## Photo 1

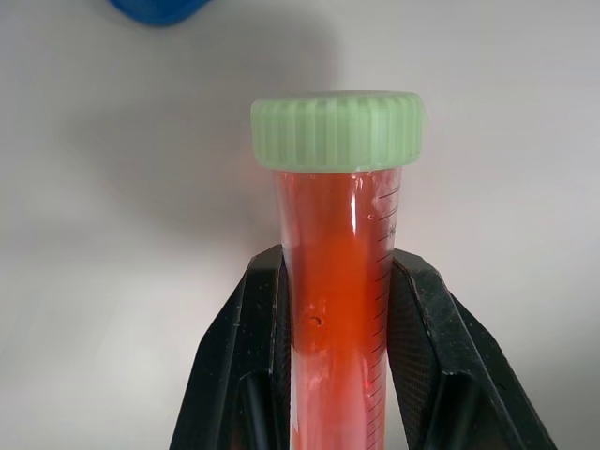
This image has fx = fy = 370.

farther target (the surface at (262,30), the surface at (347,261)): the surface at (262,30)
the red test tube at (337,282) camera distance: 7.6 centimeters
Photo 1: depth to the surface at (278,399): 6.2 centimeters
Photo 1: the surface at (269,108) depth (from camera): 6.7 centimeters
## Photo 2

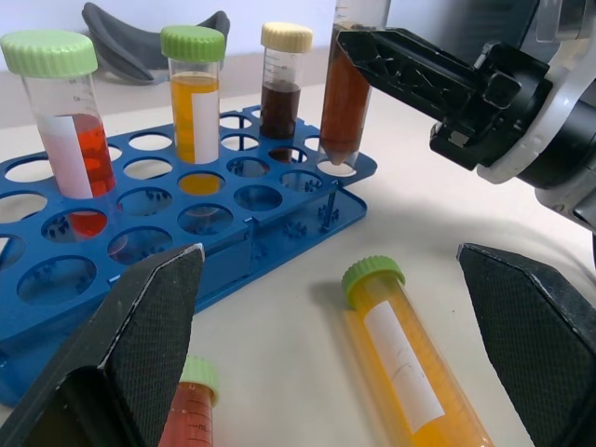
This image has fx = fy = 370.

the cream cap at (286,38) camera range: 23.4 centimeters
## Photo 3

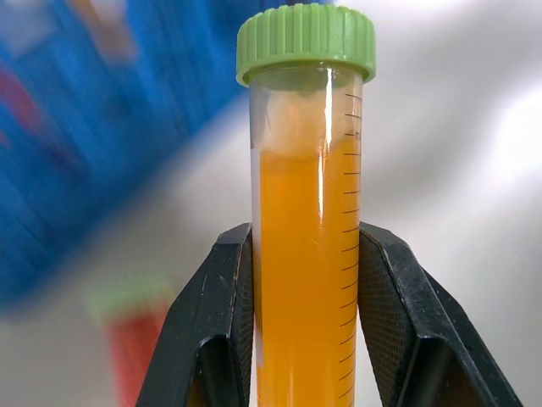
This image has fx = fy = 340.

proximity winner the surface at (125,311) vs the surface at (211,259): the surface at (211,259)
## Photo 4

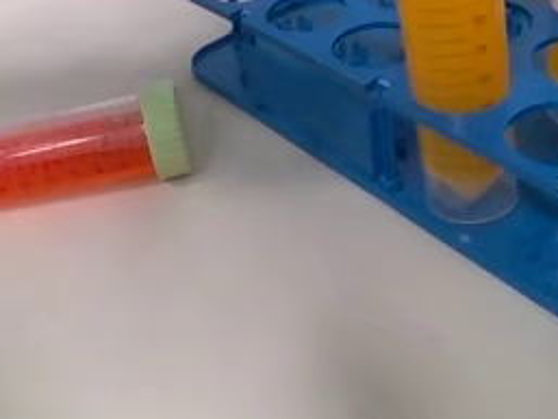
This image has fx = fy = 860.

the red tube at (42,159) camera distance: 28.4 centimeters
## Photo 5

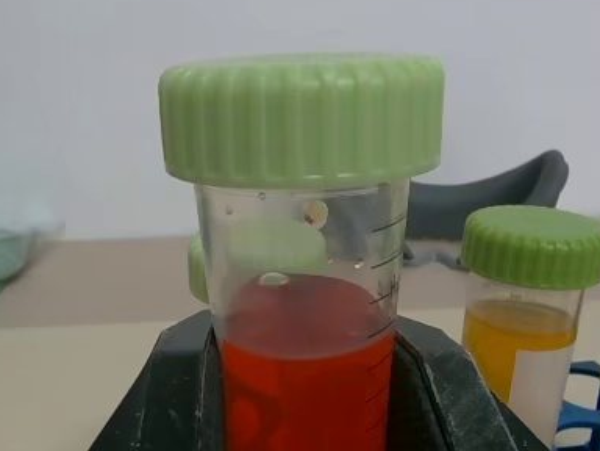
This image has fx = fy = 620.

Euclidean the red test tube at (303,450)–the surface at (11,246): 47.2 centimeters
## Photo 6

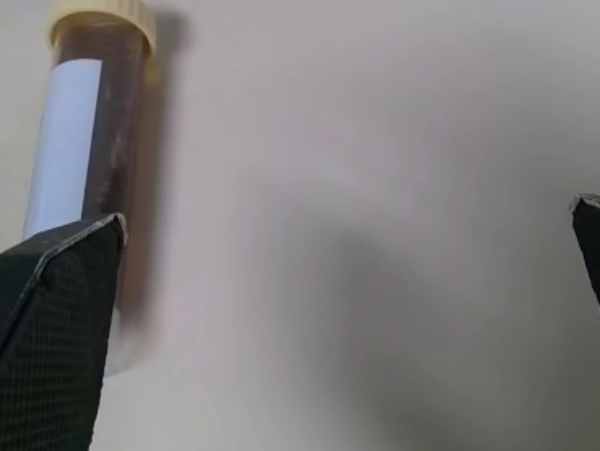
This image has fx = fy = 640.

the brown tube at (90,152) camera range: 17.5 centimeters
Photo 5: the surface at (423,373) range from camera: 7.4 centimeters
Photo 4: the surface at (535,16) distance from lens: 27.0 centimeters
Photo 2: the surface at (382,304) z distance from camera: 18.4 centimeters
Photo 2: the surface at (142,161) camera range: 24.7 centimeters
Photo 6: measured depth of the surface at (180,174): 19.7 centimeters
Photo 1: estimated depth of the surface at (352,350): 8.3 centimeters
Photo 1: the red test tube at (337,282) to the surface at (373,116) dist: 3.3 centimeters
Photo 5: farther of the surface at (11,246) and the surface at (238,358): the surface at (11,246)
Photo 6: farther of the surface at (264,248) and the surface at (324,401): the surface at (264,248)
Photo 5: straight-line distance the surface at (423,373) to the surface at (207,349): 2.7 centimeters
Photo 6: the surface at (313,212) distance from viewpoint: 18.5 centimeters
